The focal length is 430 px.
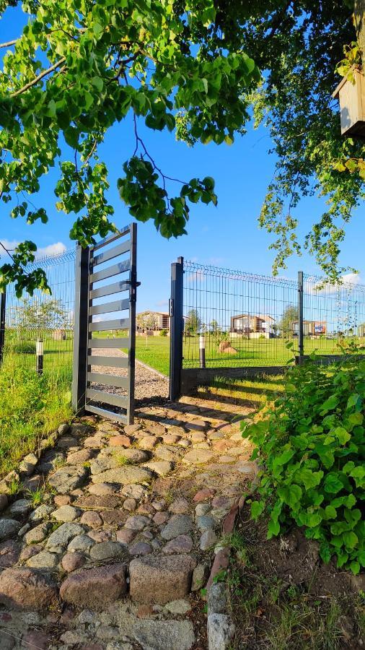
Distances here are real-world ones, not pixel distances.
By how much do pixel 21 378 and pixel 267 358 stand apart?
4.95 m

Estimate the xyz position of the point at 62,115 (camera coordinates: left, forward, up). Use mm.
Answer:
(644, 2330, 1124)

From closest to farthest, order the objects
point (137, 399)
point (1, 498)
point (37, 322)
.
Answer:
point (1, 498) → point (137, 399) → point (37, 322)

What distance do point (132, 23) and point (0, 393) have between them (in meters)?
4.95

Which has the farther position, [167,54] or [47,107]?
[167,54]

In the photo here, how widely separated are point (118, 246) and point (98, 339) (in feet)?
4.55

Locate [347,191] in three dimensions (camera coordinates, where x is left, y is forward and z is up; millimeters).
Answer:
(-3652, 9625, 2964)

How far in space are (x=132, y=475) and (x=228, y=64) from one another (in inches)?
136

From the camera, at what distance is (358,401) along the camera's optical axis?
2445 mm

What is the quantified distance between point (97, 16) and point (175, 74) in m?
0.69

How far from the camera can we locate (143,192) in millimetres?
3055

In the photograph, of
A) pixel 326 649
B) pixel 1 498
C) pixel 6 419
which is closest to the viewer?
pixel 326 649

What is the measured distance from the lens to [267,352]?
923 cm

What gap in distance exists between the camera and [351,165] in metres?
3.96

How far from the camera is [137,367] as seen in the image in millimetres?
12367

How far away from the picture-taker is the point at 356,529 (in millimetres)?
2295

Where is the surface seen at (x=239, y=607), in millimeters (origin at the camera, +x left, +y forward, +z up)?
(-307, 2324, -1507)

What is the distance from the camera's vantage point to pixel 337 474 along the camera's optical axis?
229 cm

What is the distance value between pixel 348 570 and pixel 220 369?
17.4 feet

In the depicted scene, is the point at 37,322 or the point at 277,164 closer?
the point at 37,322

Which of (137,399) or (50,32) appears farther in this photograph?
(137,399)

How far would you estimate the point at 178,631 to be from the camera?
8.06ft

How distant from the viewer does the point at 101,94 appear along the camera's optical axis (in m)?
2.34
